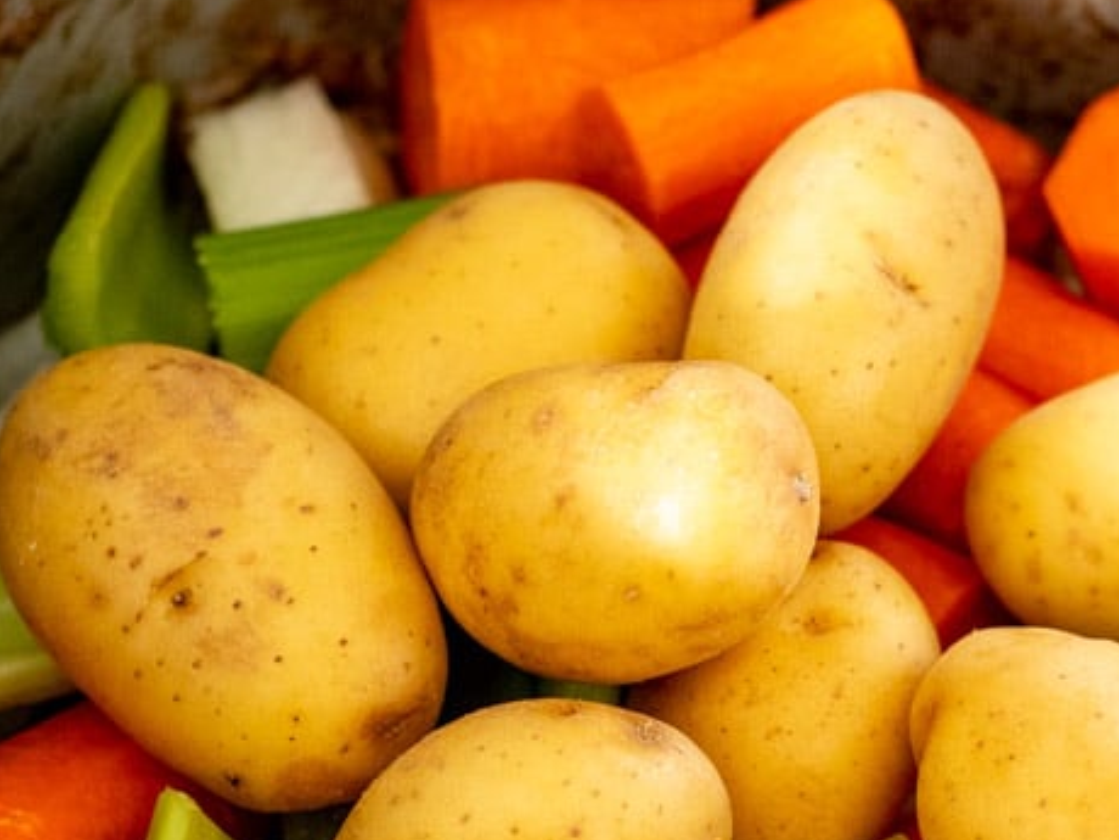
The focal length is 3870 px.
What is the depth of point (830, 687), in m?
0.438
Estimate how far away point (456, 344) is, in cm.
45.6
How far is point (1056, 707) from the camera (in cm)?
41.8
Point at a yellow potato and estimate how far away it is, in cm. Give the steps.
Position in the image: (217, 573)
Opposite edges: (30, 381), (392, 756)
Apparent size = sqrt((392 - 30)**2 + (756 - 381)**2) = 521 px
True size ~ 5.8 cm
Depth = focal length * true size / apparent size = 3870 * 5.8 / 521 = 43.1 cm
